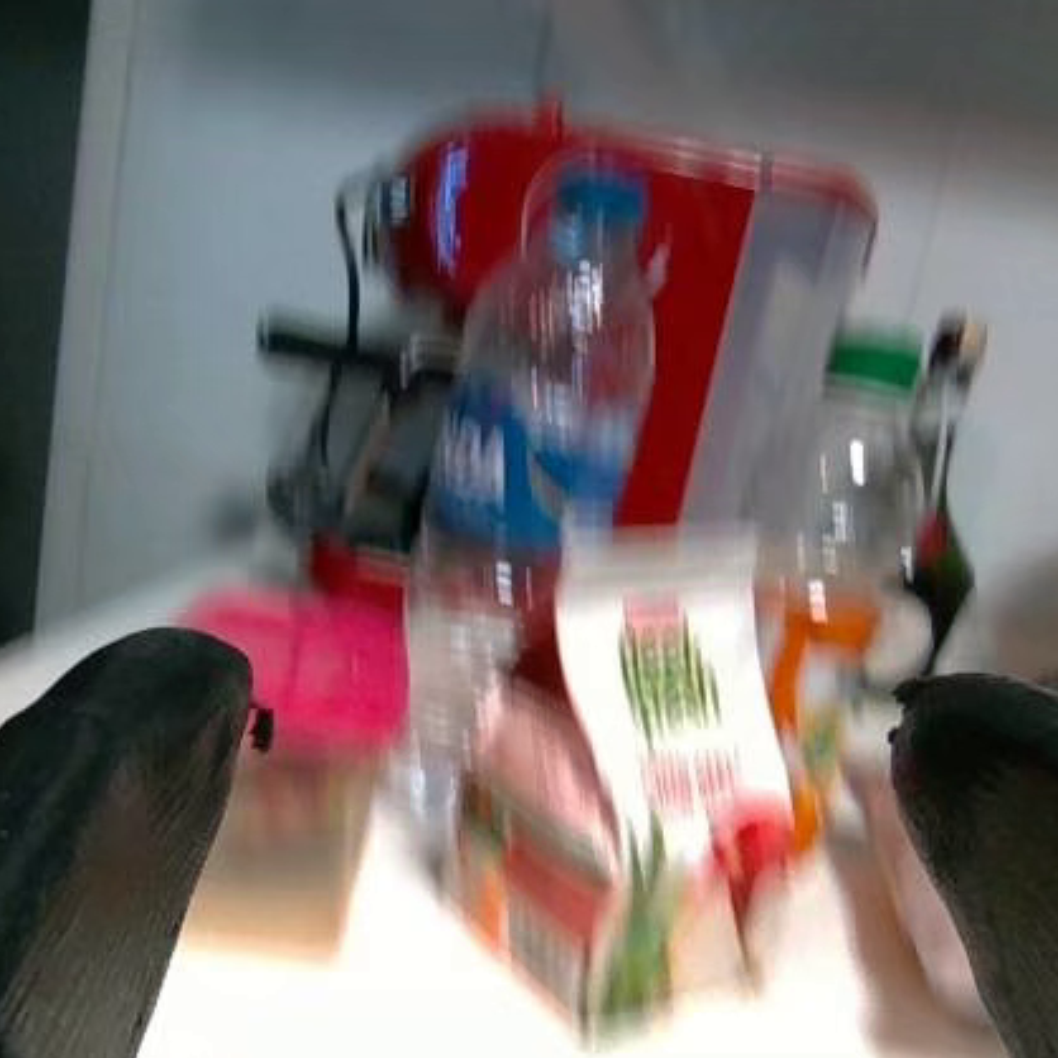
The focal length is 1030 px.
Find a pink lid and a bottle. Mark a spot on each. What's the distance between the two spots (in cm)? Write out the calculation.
Pink lid: at (325, 656), depth ~ 26.1 cm
Bottle: at (555, 368), depth ~ 31.7 cm
Gap across the image ~ 10.6 cm
Depth gap = 31.7 - 26.1 = 5.6 cm
Total distance = sqrt(gap across the image**2 + depth gap**2) = sqrt(10.6**2 + 5.6**2) = 12.0 cm
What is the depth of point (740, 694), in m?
0.27
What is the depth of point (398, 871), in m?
0.29
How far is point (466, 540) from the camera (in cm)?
33.2
